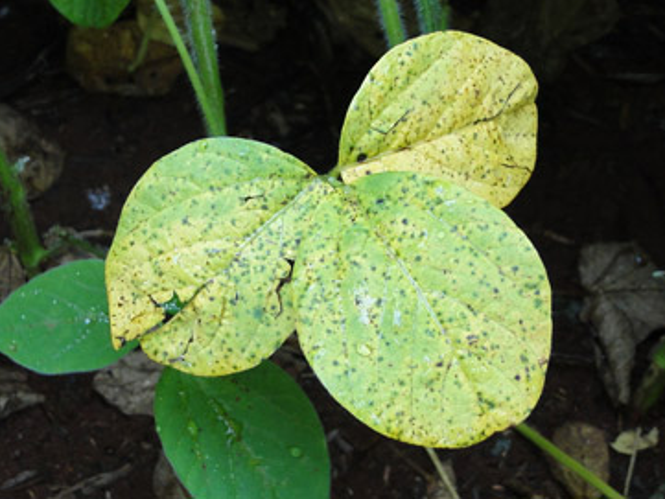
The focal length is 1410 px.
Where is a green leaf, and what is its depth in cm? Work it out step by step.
Location: (422, 310)
Endpoints: (339, 188), (505, 426)
Apparent size = √((505 − 339)² + (426 − 188)²) = 290 px
Actual size ≈ 7.1 cm
Depth = focal length × actual size / apparent size = 1410 × 7.1 / 290 = 34.5 cm
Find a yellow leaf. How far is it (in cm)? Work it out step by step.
Location: (446, 116)
Endpoints: (347, 115), (536, 116)
Apparent size = √((536 − 347)² + (116 − 115)²) = 189 px
Actual size ≈ 5.0 cm
Depth = focal length × actual size / apparent size = 1410 × 5.0 / 189 = 37.3 cm
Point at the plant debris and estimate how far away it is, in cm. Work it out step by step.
Location: (623, 308)
Endpoints: (621, 243), (625, 404)
Apparent size = √((625 − 621)² + (404 − 243)²) = 161 px
Actual size ≈ 6.1 cm
Depth = focal length × actual size / apparent size = 1410 × 6.1 / 161 = 53.4 cm
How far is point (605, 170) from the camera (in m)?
0.572
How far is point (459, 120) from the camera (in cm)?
37.3
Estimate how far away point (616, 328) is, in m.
0.524
